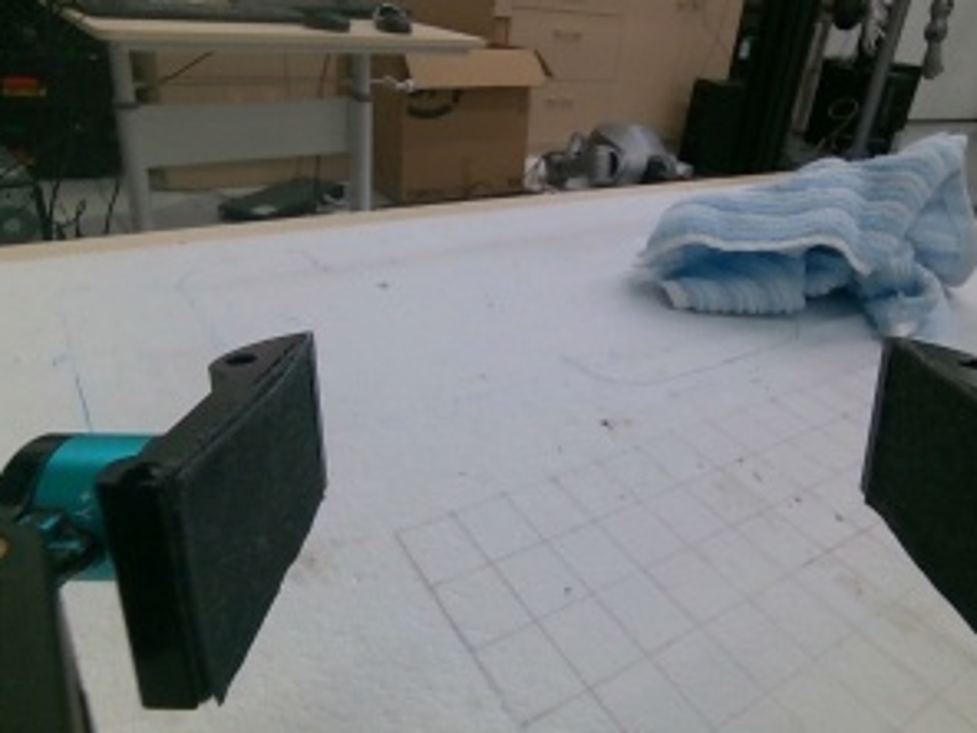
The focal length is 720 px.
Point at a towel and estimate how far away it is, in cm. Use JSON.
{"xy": [863, 226], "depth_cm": 38.9}
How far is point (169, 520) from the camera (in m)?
0.06
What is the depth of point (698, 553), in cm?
22.5
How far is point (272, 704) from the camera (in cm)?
16.6
